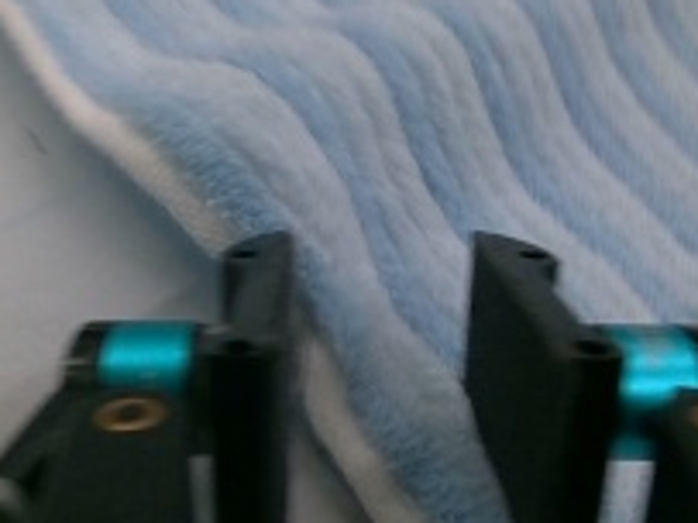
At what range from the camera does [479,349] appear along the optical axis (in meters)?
0.098

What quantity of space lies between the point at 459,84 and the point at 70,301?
0.078 m

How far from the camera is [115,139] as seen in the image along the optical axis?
0.104 meters

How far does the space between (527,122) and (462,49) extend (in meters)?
0.019

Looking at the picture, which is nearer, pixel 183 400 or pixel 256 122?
pixel 183 400

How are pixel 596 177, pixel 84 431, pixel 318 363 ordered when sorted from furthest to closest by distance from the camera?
pixel 596 177 > pixel 318 363 > pixel 84 431

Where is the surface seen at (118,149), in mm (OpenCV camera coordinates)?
(-33, -16, 104)

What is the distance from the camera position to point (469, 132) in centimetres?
13.7

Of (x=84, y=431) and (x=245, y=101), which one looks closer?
(x=84, y=431)

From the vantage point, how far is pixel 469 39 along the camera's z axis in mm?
146

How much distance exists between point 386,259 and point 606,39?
91mm

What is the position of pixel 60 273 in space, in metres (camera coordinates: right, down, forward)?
(-0.045, 0.002, 0.115)

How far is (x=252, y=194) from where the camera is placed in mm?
104

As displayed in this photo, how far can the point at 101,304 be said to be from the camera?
114mm

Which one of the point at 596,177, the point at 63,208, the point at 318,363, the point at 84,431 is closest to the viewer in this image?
the point at 84,431

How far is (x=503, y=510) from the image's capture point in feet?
0.312

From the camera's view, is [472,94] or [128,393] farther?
[472,94]

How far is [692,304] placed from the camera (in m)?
0.128

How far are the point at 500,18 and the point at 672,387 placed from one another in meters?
0.098

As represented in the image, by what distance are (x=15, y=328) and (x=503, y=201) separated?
83mm

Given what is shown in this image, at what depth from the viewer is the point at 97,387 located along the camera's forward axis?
0.075 meters

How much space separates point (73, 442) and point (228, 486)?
0.018 meters

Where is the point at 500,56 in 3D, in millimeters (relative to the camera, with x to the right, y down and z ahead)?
(29, -40, 149)
